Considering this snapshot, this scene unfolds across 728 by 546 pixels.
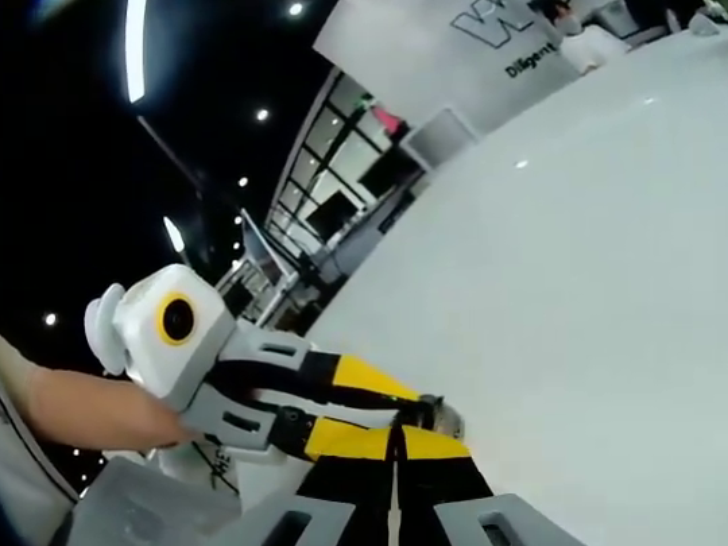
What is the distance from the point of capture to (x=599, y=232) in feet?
0.475

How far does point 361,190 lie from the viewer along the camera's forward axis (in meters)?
3.963

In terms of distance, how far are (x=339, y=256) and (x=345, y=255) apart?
0.248ft

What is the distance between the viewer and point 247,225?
2.569 feet

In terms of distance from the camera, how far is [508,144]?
1.727 ft

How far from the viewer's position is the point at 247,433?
122 millimetres

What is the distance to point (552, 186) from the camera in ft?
0.810

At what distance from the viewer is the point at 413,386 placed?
7.68 inches

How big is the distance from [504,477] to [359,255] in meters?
2.259

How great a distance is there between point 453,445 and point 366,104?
12.036 ft

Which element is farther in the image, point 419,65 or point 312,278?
point 419,65

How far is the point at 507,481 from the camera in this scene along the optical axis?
0.276ft

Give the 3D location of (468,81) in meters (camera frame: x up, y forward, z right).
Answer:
(1.572, 1.818, 0.793)

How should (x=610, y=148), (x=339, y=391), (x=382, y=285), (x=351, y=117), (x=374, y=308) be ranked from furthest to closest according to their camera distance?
(x=351, y=117) > (x=382, y=285) > (x=374, y=308) > (x=610, y=148) > (x=339, y=391)

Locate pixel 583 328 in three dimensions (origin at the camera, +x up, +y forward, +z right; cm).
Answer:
(-2.7, 11.2, 11.0)

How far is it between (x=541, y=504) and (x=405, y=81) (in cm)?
262.8

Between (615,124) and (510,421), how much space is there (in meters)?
0.369

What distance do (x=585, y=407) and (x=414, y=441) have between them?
7.4cm

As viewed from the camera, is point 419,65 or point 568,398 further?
point 419,65

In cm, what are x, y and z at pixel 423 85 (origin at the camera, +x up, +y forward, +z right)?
(158.7, 198.7, 45.7)

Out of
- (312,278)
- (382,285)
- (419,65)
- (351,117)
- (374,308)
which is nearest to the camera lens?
(374,308)

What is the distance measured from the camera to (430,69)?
187.4cm

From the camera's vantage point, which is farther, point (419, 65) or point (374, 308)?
point (419, 65)
